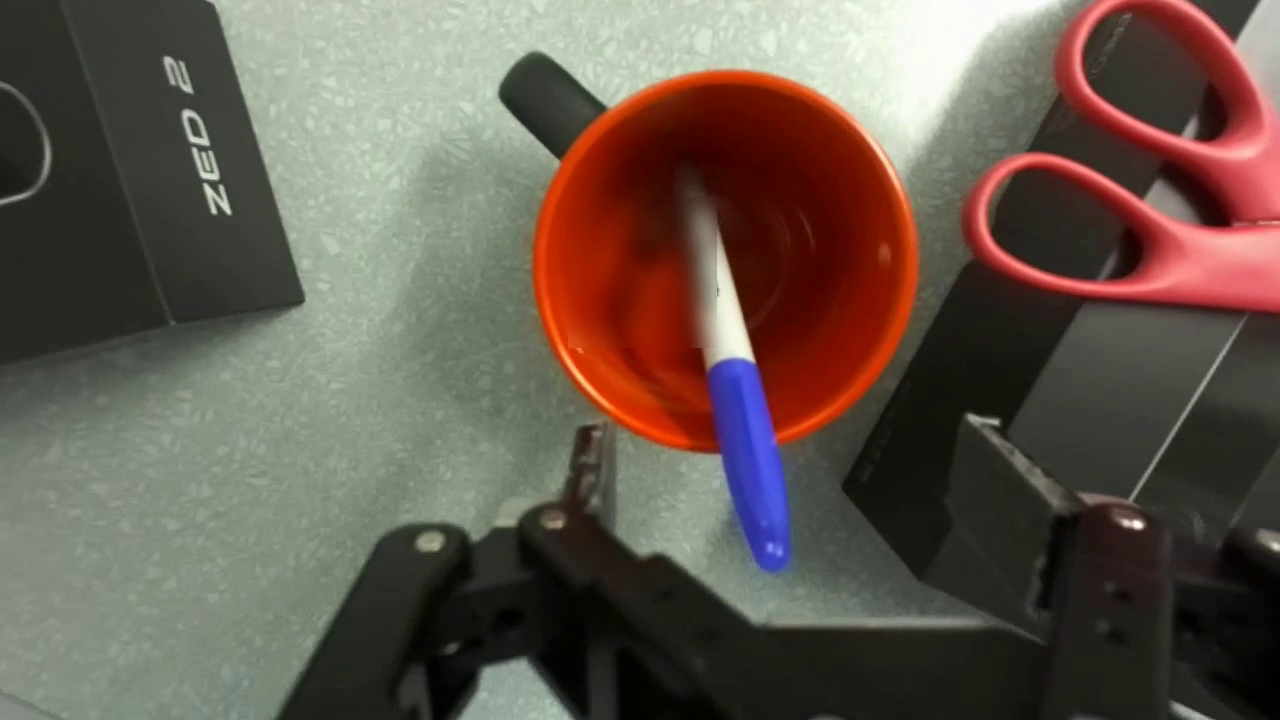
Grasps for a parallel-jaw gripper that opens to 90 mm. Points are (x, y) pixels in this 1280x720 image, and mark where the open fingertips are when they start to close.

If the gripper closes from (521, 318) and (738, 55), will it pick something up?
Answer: Yes

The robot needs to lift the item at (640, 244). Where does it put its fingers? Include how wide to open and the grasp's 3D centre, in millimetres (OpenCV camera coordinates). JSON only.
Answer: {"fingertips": [[532, 331], [748, 66]], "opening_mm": 90, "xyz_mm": [-2, -43, 196]}

